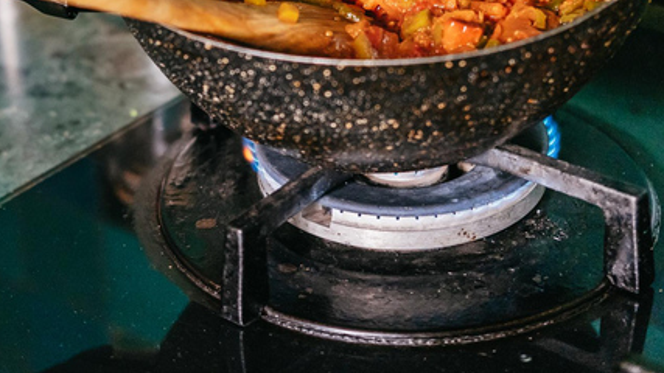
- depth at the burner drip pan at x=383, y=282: 0.854 meters
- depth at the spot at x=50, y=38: 1.120 meters
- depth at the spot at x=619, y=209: 0.824 meters
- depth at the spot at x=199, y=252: 0.886 meters
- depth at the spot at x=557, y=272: 0.853 meters
